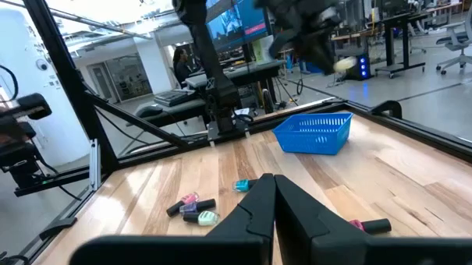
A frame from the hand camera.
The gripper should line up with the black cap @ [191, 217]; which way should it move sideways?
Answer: Left
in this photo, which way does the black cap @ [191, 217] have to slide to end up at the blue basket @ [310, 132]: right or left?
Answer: Right
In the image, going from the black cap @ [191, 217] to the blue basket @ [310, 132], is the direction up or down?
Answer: Up
